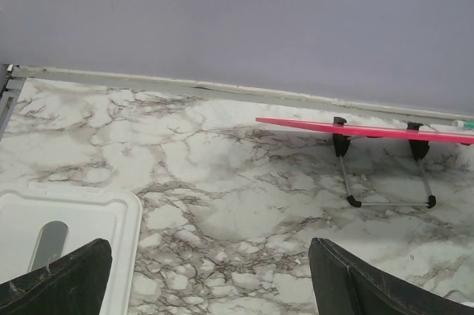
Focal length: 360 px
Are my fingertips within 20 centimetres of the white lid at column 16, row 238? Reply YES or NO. NO
